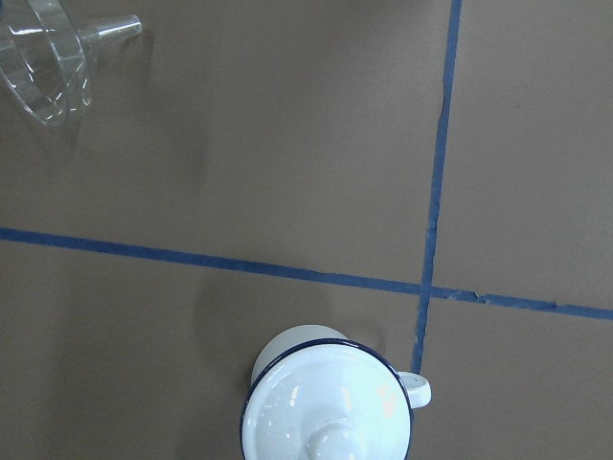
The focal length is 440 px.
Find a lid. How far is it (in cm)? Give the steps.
Pixel: (329, 402)
Edges: (247, 399), (407, 399)
Size in pixels = 407 - 247 = 160 px
True size ≈ 10.2 cm
Distance = focal length · true size / size in pixels = 440 · 10.2 / 160 = 28.1 cm
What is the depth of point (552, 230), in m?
0.414
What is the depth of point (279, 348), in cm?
36.1
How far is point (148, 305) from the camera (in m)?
0.369
